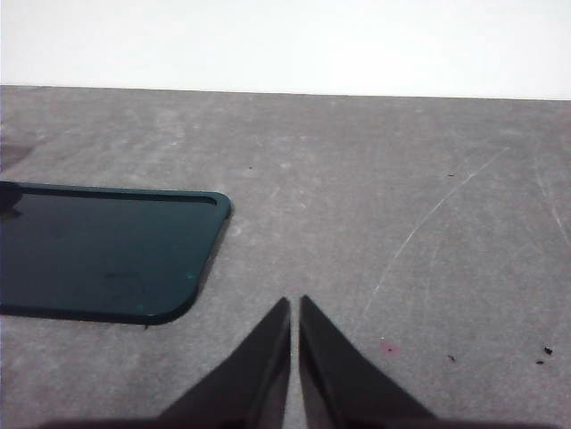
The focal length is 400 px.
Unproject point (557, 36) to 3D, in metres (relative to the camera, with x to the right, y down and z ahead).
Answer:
(0.400, -0.268, 0.606)

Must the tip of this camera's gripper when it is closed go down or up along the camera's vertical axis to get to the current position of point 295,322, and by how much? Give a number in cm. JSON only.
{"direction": "down", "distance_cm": 4.3}

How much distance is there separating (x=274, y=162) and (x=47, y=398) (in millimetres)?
318

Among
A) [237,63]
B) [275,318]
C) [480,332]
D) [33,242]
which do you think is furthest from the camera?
[237,63]

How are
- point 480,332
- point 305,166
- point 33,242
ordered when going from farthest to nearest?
point 305,166 > point 33,242 > point 480,332

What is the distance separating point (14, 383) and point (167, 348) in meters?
0.085

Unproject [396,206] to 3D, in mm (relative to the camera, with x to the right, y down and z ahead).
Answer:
(101, -7, 392)

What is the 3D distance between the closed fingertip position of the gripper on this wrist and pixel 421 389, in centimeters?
14.5

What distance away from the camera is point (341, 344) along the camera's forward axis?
91 mm

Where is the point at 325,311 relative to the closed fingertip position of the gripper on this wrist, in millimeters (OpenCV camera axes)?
(21, 38, 154)

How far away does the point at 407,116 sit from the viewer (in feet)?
1.968

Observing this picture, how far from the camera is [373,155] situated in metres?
0.489

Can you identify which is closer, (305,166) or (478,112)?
(305,166)

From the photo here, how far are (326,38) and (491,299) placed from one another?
49.5cm

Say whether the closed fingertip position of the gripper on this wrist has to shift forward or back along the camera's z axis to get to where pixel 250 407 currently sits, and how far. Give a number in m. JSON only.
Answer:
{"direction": "back", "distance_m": 0.054}

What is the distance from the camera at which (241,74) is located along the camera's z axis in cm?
68.0

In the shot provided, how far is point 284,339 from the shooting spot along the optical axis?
3.80 inches

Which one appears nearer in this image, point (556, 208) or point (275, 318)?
point (275, 318)

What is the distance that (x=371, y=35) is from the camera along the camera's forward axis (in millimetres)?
630

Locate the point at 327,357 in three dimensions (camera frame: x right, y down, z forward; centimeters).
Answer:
(0.7, 3.0, 8.5)

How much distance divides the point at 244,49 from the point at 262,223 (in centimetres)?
40.6

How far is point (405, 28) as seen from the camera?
62.1 cm

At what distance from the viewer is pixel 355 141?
1.709ft

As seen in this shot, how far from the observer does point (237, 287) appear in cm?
29.7

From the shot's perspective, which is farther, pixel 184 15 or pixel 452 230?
pixel 184 15

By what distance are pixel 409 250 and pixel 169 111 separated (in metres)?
0.440

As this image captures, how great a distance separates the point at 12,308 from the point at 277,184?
0.822 ft
